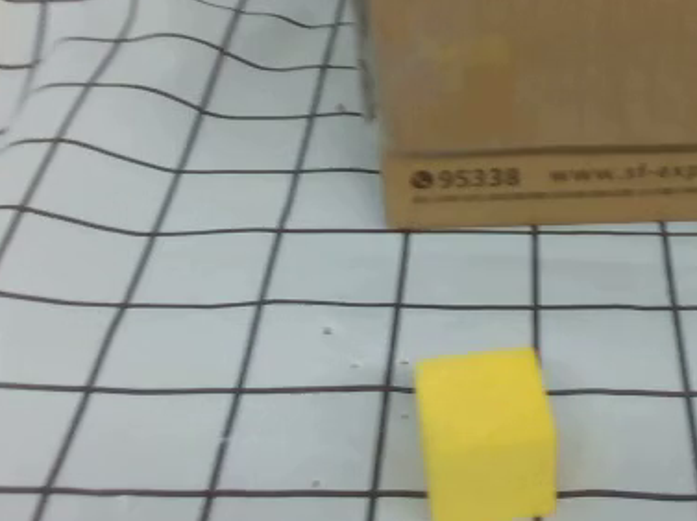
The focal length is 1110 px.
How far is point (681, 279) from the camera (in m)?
0.412
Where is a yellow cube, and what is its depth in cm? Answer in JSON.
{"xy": [485, 436], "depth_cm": 31.0}
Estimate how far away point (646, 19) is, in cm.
37.2
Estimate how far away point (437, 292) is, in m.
0.410
